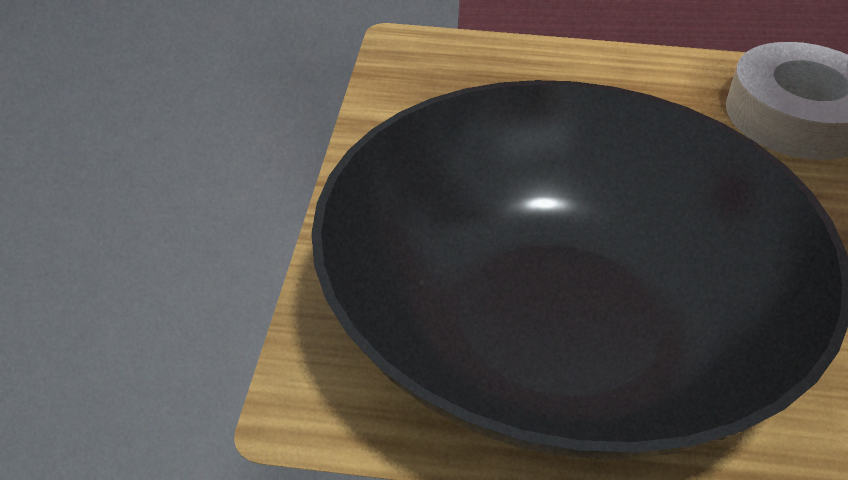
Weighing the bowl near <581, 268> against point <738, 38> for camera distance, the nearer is the bowl near <581, 268>.
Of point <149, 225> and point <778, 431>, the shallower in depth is point <778, 431>.
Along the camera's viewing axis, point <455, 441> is 277 millimetres out.
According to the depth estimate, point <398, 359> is 272 millimetres from the camera.
